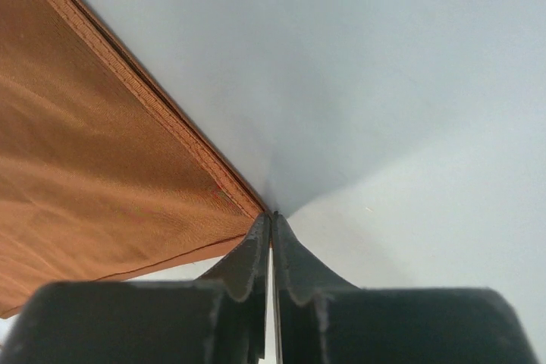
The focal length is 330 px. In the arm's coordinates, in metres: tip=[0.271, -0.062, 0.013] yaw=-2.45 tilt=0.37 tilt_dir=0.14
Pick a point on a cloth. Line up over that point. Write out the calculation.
Cloth: pixel (98, 195)
Going straight down, the gripper lands at: (274, 211)
Gap right in the image ≈ -0.108 m
Gap up in the image ≈ -0.019 m (as if seen from straight overhead; perspective puts the point's pixel above the landing spot)
Image right, in the arm's axes = (cos(yaw), sin(yaw)) = (cos(-2.45), sin(-2.45)) = (-0.770, -0.638)
Image up, in the arm's axes = (-sin(yaw), cos(yaw)) = (0.638, -0.770)
Move = gap right × image right + gap up × image up = -0.108 × (-0.770, -0.638) + (-0.019) × (0.638, -0.770) = (0.071, 0.084) m
New position = tip + move = (0.271, -0.062) + (0.071, 0.084) = (0.342, 0.022) m
Distance to move = √(0.071² + 0.084²) = 0.110 m
Lined up already (within 0.02 m)? 0.110 ≥ 0.02, so no
